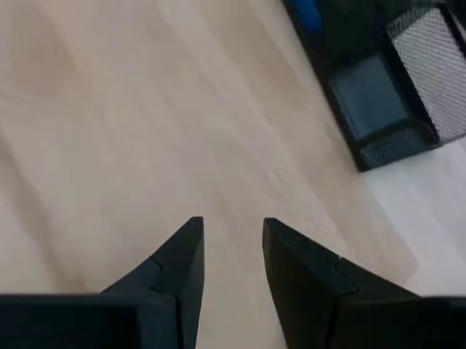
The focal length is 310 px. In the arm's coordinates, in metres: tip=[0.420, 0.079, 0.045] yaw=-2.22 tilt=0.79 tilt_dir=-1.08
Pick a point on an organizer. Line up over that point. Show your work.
Organizer: pixel (394, 87)
Spot straight below the gripper: (182, 245)
Gap right in the image ~ 0.191 m
Gap up in the image ~ 0.144 m
Image right, in the arm's axes = (cos(yaw), sin(yaw)) = (cos(-2.22), sin(-2.22)) = (-0.605, -0.797)
Image up, in the arm's axes = (-sin(yaw), cos(yaw)) = (0.797, -0.605)
Move = gap right * image right + gap up * image up = 0.191 * (-0.605, -0.797) + 0.144 * (0.797, -0.605) = (-0.001, -0.239) m
New position = tip + move = (0.420, 0.079) + (-0.001, -0.239) = (0.419, -0.160) m
Length of the move = sqrt((-0.001)**2 + (-0.239)**2) = 0.239 m
Lined up before the move (within 0.02 m)? 0.239 >= 0.02, so no
